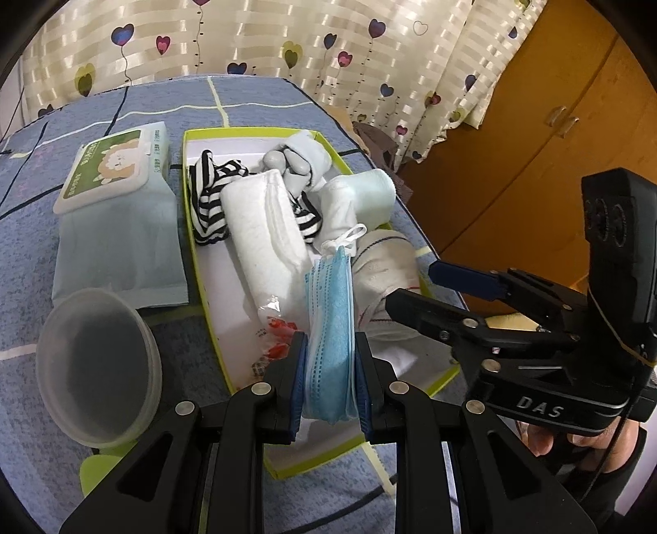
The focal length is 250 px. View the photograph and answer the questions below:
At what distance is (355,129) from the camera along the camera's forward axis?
72.2 cm

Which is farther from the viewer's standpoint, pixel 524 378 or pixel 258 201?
pixel 258 201

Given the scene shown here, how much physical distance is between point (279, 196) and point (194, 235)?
0.067 m

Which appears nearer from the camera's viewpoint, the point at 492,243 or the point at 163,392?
the point at 163,392

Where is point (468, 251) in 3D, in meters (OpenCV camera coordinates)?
(0.544, -0.093, 0.856)

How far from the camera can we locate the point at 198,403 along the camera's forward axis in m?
0.120

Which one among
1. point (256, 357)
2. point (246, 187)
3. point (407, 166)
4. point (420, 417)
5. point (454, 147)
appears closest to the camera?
point (420, 417)

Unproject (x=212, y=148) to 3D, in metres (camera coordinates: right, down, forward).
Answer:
(-0.116, -0.129, 0.213)

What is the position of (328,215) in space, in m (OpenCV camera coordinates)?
(0.002, -0.045, 0.183)

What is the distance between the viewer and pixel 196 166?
0.167 metres

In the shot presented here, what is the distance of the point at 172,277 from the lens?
116 millimetres

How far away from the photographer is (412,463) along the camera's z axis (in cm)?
4.7

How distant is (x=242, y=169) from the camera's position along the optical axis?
191mm

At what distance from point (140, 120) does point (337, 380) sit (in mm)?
378

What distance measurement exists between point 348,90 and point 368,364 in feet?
2.587

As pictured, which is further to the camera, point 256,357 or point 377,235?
point 377,235

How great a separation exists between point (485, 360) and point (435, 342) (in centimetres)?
12.1

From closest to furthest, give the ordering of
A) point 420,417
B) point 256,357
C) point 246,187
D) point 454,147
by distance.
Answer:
1. point 420,417
2. point 256,357
3. point 246,187
4. point 454,147

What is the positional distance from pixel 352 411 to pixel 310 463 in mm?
41

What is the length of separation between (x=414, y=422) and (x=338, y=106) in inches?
32.41

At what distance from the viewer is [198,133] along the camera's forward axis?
0.195 metres

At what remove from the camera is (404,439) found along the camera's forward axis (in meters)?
0.061

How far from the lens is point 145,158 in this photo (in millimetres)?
110
